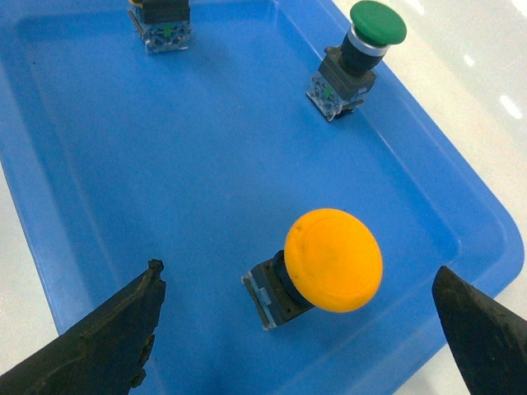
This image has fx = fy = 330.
vertical offset, wrist-cam image, gripper line to the green button at x=380, y=26
I need it in cm. Roughly is fine.
up: 6 centimeters
What lateral offset do the fingertips have to make up to be aligned with the green button at x=380, y=26 in cm? Roughly is fine.
right: 6 centimeters
How far is the shallow blue tray from me, looking through this camera in cm? Roughly is fine.
20 centimeters
Which direction and how far sideways to align the fingertips with the shallow blue tray in cm? Roughly is fine.
left: 6 centimeters
Is the gap between the fingertips and the yellow button at x=332, y=253 smaller than 4 centimeters?
yes
Determine the axial distance between the fingertips and the green button at x=380, y=26. I need it in cm. Roughly is fine.
15 centimeters
